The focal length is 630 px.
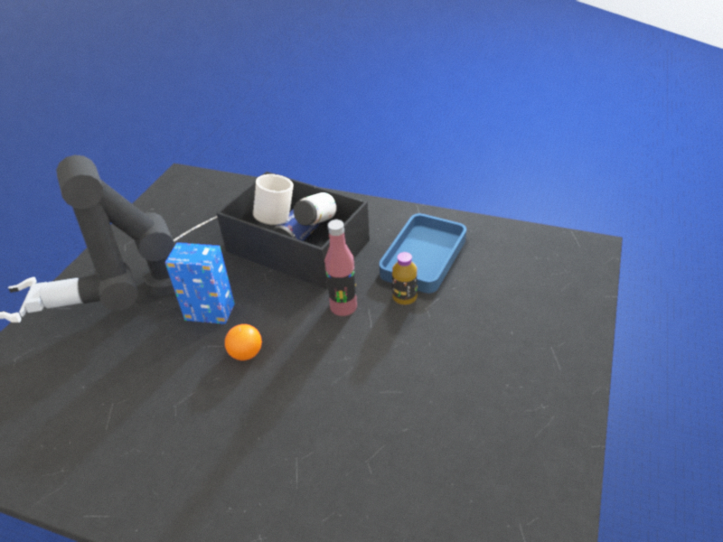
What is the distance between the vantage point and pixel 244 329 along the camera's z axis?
1290 mm

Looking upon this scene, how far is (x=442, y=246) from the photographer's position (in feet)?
5.10

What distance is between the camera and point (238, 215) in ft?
5.16

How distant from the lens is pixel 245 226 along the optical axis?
147.6 centimetres

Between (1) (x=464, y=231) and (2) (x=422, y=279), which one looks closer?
(2) (x=422, y=279)

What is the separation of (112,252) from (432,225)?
757 millimetres

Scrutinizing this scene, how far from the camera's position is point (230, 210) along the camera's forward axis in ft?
5.04

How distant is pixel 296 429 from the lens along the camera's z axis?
46.64 inches

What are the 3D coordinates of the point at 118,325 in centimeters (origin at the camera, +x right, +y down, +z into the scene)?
(-54.0, 12.2, 141.0)

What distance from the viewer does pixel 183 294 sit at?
4.439ft

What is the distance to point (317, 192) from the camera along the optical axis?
5.156ft

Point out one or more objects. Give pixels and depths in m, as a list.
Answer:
- bottle (404, 280): 1.366 m
- box (201, 283): 1.320 m
- mug (272, 201): 1.469 m

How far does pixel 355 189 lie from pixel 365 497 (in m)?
2.02

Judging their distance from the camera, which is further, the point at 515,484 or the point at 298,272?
the point at 298,272

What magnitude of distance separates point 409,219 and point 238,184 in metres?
0.53

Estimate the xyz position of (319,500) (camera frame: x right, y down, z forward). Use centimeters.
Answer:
(-7.1, 39.1, 107.6)

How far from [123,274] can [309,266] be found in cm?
40.2

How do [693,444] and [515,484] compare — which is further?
[693,444]
